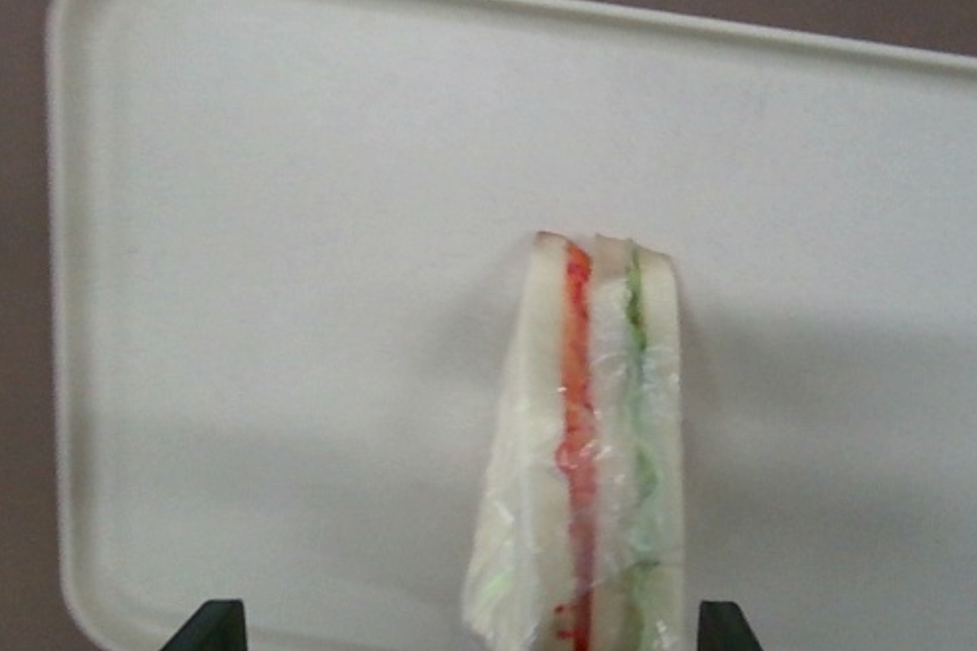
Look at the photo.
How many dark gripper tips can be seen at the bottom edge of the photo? There are two dark gripper tips.
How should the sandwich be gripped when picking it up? Gently, to avoid squashing the bread.
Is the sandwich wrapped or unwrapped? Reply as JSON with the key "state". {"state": "wrapped"}
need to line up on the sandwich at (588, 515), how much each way 2.8 centimeters to the right and 0.0 centimeters up
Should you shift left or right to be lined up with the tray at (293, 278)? left
